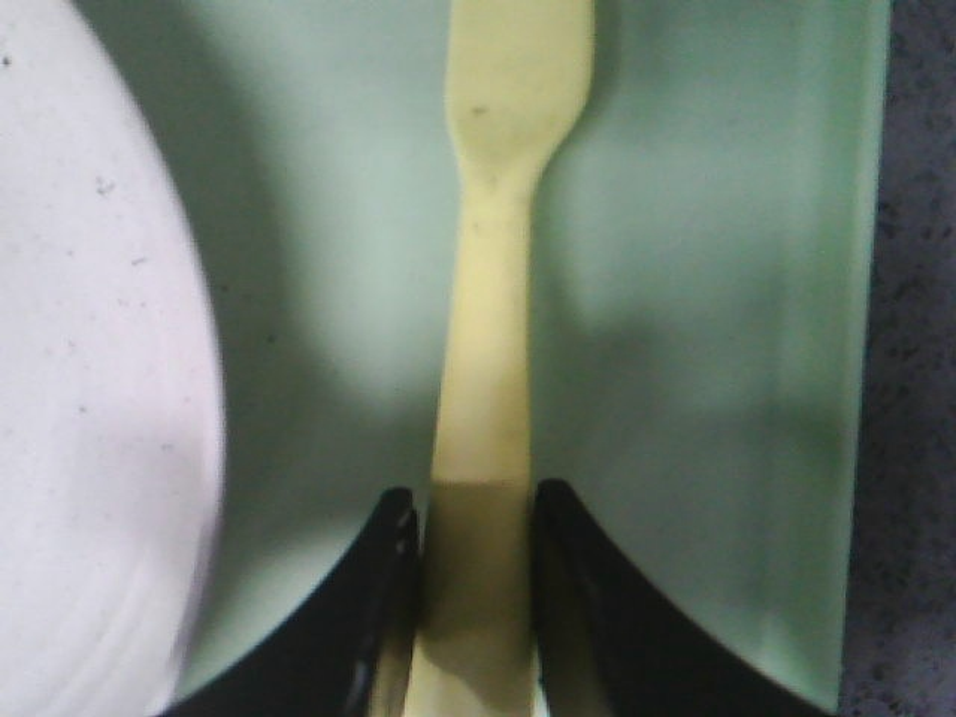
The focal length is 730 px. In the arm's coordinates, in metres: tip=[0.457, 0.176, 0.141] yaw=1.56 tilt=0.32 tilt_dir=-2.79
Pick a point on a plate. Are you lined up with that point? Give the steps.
Plate: at (111, 402)
Where the gripper would land: (492, 543)
Gap right in the picture ≈ -0.066 m
Gap up in the picture ≈ 0.022 m
Picture right, in the arm's axes = (cos(yaw), sin(yaw)) = (cos(1.56), sin(1.56)) = (0.011, 1.000)
Picture up, in the arm's axes = (-sin(yaw), cos(yaw)) = (-1.000, 0.011)
Move = gap right × picture right + gap up × picture up = -0.066 × (0.011, 1.000) + 0.022 × (-1.000, 0.011) = (-0.023, -0.066) m
New position = tip + move = (0.457, 0.176) + (-0.023, -0.066) = (0.434, 0.110) m
Distance to move = √((-0.023)² + (-0.066)²) = 0.070 m
Lined up (within 0.02 m)? 0.070 ≥ 0.02, so no
